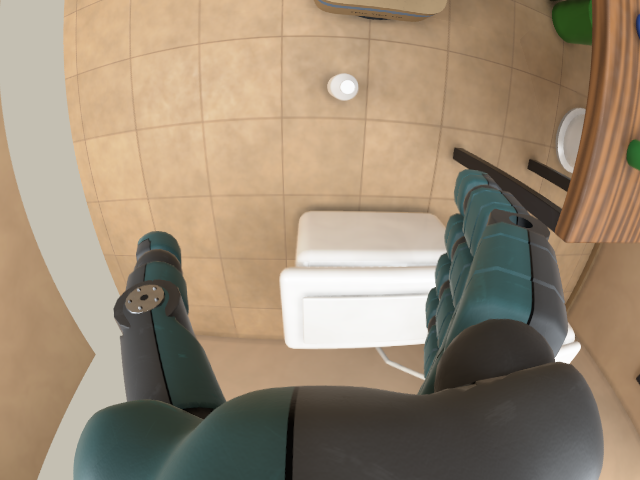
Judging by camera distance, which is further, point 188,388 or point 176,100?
point 176,100

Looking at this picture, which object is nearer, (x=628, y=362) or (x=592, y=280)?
(x=628, y=362)

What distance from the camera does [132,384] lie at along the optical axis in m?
0.074

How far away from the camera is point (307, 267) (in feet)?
3.308

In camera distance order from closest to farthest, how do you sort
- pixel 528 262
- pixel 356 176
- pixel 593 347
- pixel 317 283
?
pixel 528 262
pixel 317 283
pixel 356 176
pixel 593 347

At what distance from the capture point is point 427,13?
0.803 m

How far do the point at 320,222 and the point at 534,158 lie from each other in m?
1.222

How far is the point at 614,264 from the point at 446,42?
1942 mm

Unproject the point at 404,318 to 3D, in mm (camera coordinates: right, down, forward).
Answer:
(315, 292, 1044)

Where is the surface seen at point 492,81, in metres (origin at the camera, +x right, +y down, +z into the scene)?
(0.812, -0.746, 1.086)

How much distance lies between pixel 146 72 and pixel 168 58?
0.128 metres

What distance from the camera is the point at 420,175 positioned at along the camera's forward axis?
1.329 metres

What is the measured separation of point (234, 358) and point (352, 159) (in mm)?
1361

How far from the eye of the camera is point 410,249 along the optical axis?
1080 mm

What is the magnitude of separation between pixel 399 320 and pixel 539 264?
1056mm

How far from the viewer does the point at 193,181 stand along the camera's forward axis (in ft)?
4.308

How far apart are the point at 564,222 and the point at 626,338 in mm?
1802

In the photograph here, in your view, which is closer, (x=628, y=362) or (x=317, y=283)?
(x=317, y=283)

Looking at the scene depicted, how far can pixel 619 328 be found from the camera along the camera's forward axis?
4.154 ft

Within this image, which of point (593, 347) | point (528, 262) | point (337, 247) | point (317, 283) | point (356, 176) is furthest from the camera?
point (593, 347)

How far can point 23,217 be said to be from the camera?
4.272ft

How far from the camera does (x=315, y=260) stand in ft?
3.425

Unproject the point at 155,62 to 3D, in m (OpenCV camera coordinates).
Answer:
(-0.737, -0.795, 1.013)
